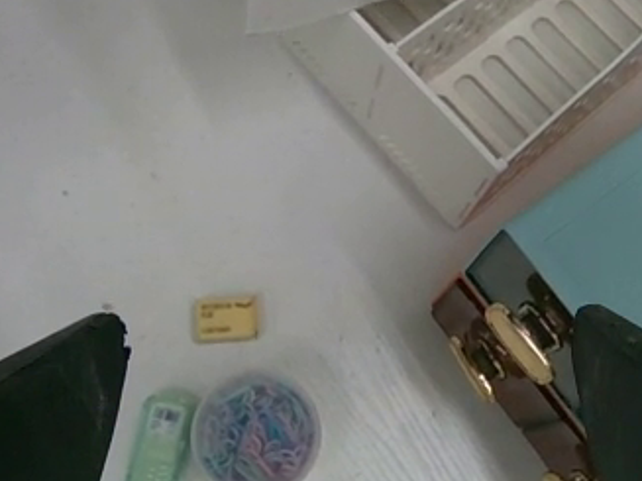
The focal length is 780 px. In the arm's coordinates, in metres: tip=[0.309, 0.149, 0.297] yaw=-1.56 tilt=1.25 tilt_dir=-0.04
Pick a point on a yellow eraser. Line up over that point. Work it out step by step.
Yellow eraser: pixel (224, 319)
Spot straight below the gripper: (288, 449)
Gap right in the image ≈ -0.034 m
Gap up in the image ≈ 0.070 m
Image right, in the arm's axes = (cos(yaw), sin(yaw)) = (cos(-1.56), sin(-1.56)) = (0.011, -1.000)
Image up, in the arm's axes = (-sin(yaw), cos(yaw)) = (1.000, 0.011)
Move = gap right × image right + gap up × image up = -0.034 × (0.011, -1.000) + 0.070 × (1.000, 0.011) = (0.070, 0.035) m
Goal = tip + move = (0.309, 0.149) + (0.070, 0.035) = (0.379, 0.184) m
Length of the move = √(0.070² + 0.035²) = 0.078 m
Lined up before moving (within 0.02 m)? 0.078 ≥ 0.02, so no
